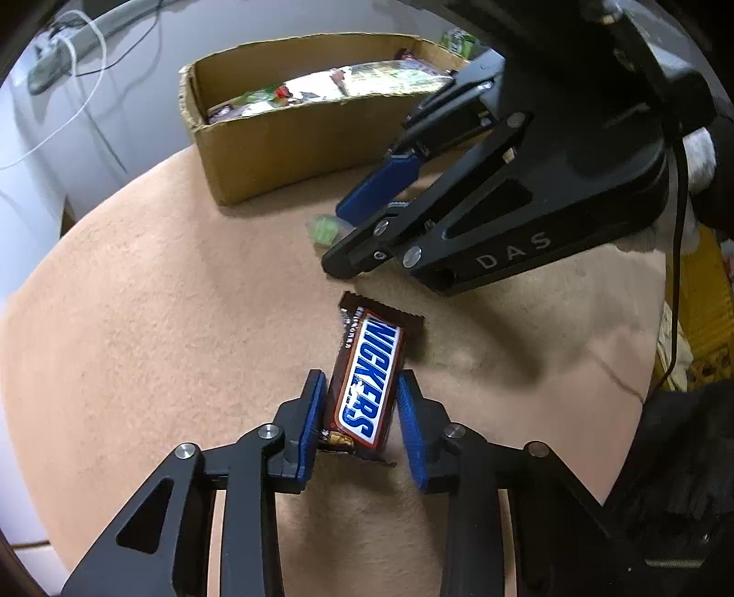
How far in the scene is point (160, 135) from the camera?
0.401 m

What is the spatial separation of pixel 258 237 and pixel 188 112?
0.086 metres

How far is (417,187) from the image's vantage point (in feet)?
0.582

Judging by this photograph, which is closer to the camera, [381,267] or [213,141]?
[213,141]

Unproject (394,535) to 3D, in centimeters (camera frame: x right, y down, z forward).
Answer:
(1.5, 10.3, 9.4)

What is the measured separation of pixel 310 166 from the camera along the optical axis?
0.509 feet

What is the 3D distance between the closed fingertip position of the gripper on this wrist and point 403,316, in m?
0.036

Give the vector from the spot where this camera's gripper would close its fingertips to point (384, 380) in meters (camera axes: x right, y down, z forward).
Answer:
(0.009, -0.004, -0.021)

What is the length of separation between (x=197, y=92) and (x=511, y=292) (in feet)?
0.944

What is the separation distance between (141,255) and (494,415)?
0.221 metres

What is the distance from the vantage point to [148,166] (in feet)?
1.434

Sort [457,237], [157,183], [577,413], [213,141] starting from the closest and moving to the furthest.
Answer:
[457,237]
[213,141]
[577,413]
[157,183]

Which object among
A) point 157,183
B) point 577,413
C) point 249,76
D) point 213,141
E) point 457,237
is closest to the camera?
point 457,237

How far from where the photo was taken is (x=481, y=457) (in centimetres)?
6.4

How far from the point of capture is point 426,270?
76 mm

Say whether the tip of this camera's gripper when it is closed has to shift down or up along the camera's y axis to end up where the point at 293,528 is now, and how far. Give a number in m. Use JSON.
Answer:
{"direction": "down", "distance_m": 0.062}

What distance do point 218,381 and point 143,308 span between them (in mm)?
64

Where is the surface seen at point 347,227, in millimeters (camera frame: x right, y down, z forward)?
(-8, -43, 153)

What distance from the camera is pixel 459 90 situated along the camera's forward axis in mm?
98

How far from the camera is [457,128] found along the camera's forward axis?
10.7cm

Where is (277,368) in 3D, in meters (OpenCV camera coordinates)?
(-0.038, 0.029, 0.121)

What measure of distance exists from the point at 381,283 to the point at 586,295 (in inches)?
6.32

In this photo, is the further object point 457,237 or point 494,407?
point 494,407

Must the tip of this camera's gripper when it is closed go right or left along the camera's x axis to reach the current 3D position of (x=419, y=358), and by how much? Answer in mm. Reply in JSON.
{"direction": "right", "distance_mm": 27}

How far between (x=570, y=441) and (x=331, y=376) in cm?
14.5

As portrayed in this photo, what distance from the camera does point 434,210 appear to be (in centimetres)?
8.1
